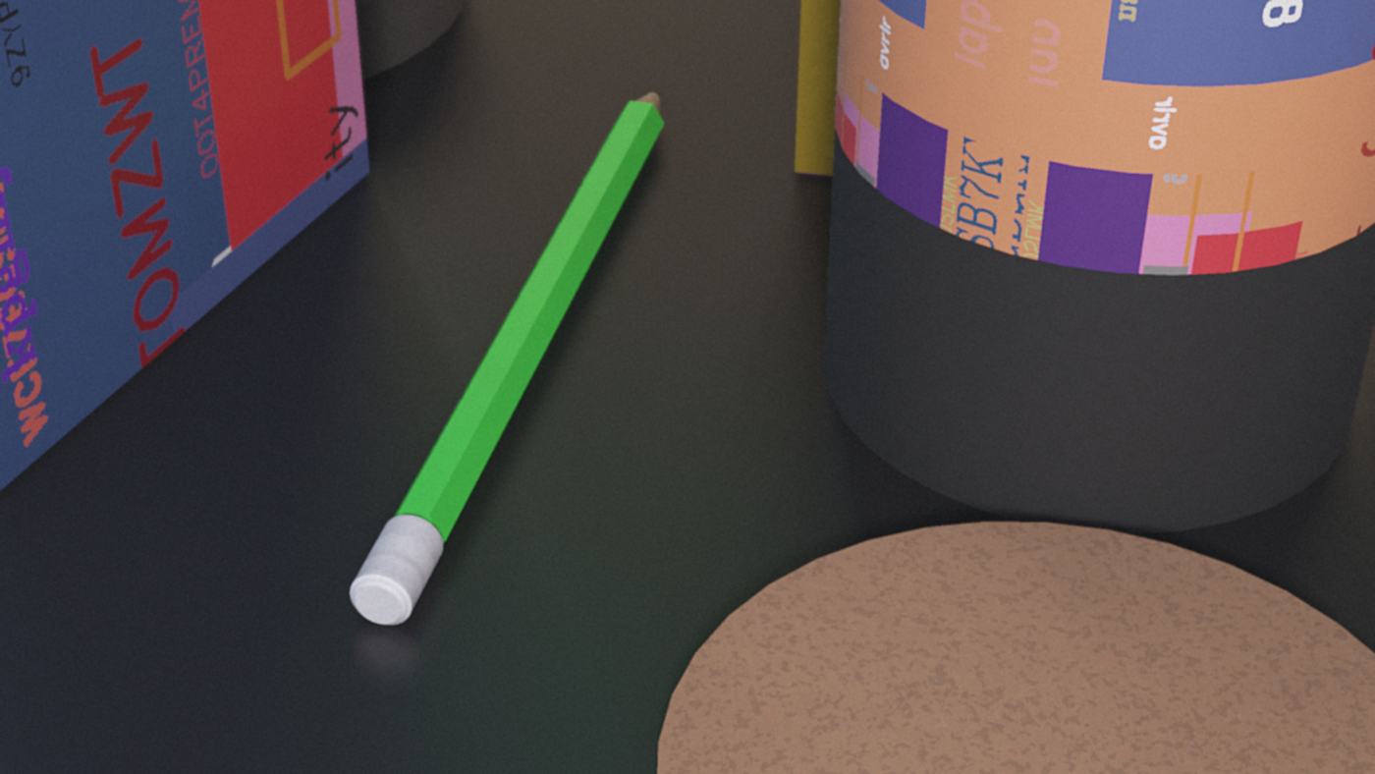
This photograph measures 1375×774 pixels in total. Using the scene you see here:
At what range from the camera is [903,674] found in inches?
10.25

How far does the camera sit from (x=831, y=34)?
35.1cm

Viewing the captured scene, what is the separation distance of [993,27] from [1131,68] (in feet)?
0.06

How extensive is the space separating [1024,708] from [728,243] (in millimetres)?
116

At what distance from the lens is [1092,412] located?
278mm

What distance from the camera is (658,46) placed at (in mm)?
406

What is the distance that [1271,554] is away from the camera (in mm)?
286

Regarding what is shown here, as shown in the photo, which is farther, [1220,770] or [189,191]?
[189,191]

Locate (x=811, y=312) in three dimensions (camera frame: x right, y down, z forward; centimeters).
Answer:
(1.9, -1.1, 33.2)

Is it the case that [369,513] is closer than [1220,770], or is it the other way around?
[1220,770]

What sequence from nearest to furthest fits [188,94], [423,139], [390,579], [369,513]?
1. [390,579]
2. [369,513]
3. [188,94]
4. [423,139]

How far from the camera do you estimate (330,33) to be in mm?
343

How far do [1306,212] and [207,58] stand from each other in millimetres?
153

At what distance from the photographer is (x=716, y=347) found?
324 mm

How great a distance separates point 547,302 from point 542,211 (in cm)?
3.9

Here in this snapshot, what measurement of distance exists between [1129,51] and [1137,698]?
0.07 m

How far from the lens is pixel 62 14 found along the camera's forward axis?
0.28 m

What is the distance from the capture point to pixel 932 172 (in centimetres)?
27.2

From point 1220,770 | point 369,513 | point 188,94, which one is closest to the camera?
point 1220,770

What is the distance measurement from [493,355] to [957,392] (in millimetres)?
67

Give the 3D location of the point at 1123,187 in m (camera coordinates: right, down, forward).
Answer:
(0.051, -0.024, 0.260)

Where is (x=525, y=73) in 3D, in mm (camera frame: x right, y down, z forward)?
(-29, -57, 397)
